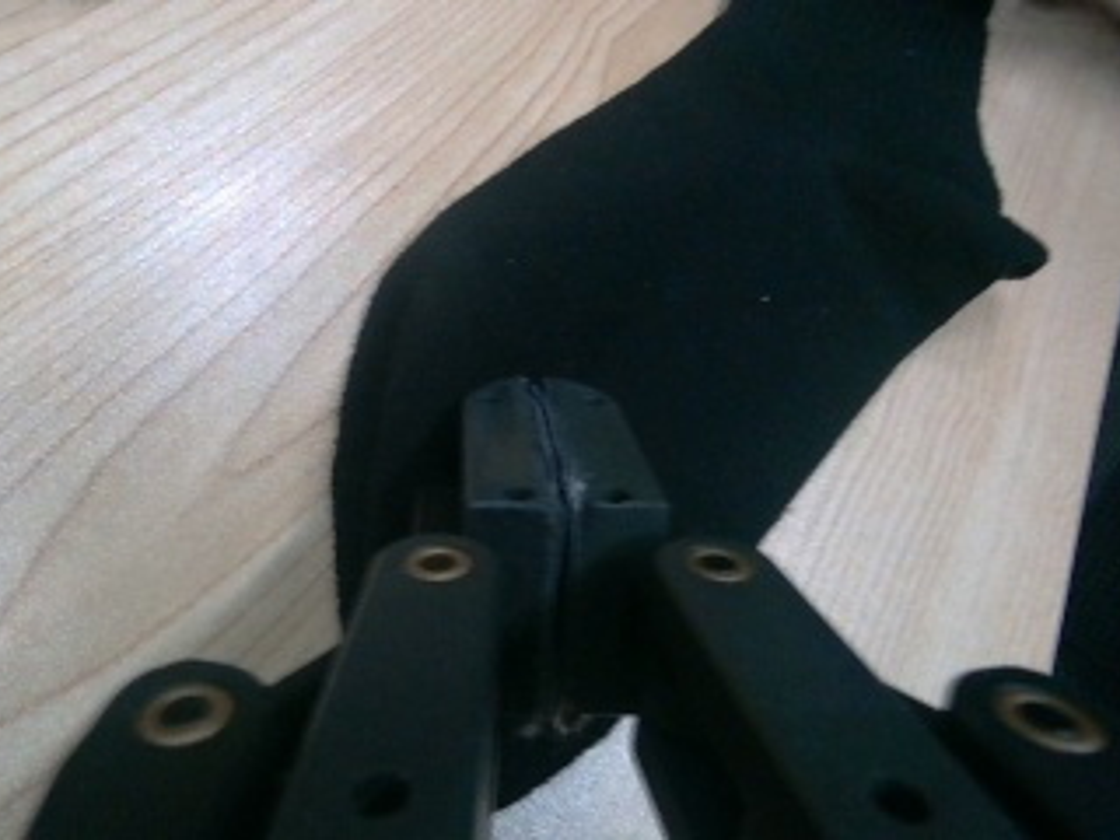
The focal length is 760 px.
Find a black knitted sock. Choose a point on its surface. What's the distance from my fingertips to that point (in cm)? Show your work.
Where the fingertips would meet: at (527, 471), depth ≈ 11.4 cm
Black knitted sock: at (715, 253), depth ≈ 13.7 cm
Ahead = object depth - fingertip depth = 13.7 - 11.4 = 2.3 cm
Right of the fingertips ≈ 3.6 cm
Down from the fingertips ≈ -3.8 cm
Straight-line distance = sqrt(ahead^2 + right^2 + down^2) = sqrt(2.3^2 + 3.6^2 + (-3.8)^2) = 5.7 cm
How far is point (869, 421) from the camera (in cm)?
14.3
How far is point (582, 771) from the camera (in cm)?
9.1
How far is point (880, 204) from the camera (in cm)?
16.6
